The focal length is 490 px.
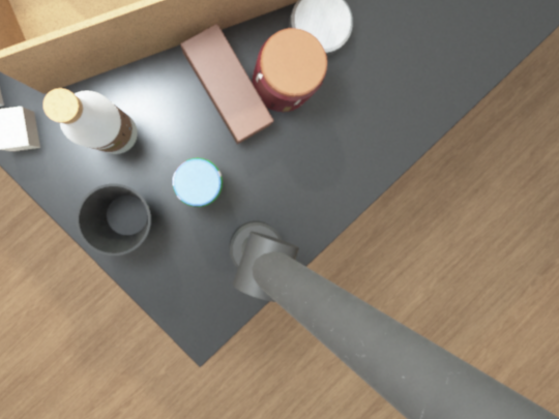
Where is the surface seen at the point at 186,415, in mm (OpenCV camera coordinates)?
(-251, 558, 1349)

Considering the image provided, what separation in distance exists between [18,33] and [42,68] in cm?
10.5

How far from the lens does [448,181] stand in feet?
4.604

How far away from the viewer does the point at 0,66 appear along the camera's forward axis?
1.692 feet

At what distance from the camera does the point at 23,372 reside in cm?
129.2

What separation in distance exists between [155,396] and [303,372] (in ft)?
1.330

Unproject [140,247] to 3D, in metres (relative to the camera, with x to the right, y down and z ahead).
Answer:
(-0.193, 0.053, 0.686)

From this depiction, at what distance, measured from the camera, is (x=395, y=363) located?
27.0 cm

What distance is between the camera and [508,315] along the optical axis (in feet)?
4.742

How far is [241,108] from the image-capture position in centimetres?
64.4

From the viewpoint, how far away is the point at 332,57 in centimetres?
70.4

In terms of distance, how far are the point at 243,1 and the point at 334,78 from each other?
0.566 feet

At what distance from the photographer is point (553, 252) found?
4.765 ft

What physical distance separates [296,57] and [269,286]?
27.9cm

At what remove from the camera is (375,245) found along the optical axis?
1387 millimetres

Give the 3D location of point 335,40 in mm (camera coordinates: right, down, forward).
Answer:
(77, -229, 668)
